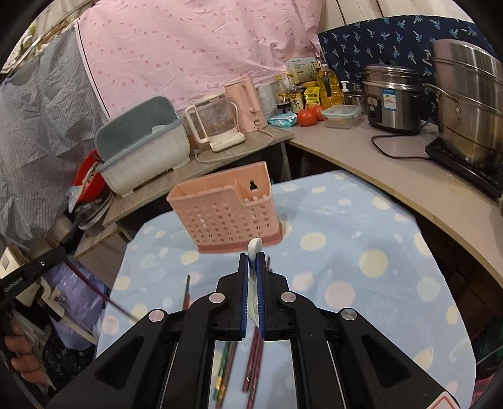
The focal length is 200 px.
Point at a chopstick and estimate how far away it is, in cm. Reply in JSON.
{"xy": [233, 348], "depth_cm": 23.2}
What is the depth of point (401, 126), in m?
0.50
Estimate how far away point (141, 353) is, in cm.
4.0
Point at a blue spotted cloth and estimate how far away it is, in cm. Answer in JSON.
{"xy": [351, 247], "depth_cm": 31.2}
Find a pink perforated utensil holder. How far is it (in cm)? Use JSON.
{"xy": [224, 209], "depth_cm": 33.2}
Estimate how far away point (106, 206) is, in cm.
70.2
